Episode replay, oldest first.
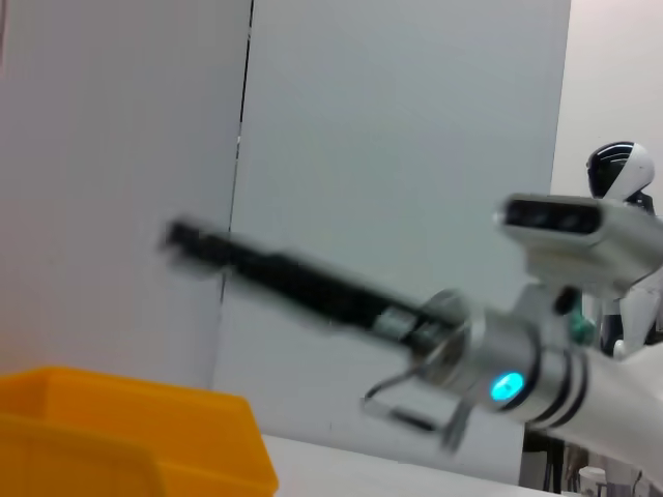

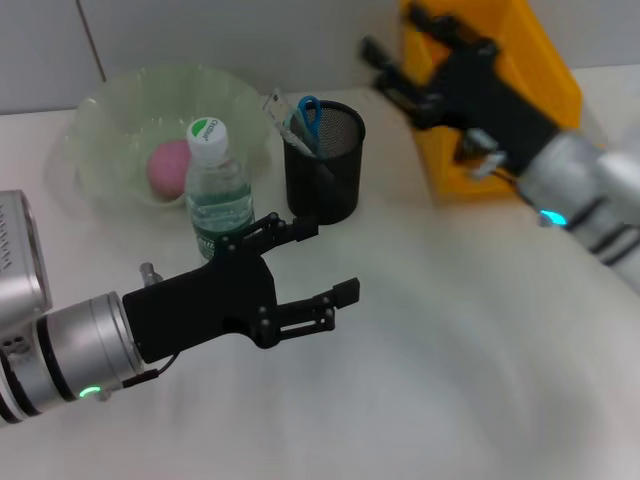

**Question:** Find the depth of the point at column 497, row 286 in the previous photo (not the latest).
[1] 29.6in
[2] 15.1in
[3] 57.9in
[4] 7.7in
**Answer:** [1]

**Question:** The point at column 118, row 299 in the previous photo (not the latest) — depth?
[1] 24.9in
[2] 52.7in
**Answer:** [1]

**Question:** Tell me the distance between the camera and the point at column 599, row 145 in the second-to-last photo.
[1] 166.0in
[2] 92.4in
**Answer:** [2]

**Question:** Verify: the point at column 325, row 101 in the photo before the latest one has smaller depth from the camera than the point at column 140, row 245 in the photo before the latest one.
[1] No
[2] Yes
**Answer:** [1]

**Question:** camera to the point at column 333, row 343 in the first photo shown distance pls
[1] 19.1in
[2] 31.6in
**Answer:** [2]

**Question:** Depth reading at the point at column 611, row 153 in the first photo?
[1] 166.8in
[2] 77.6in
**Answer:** [2]

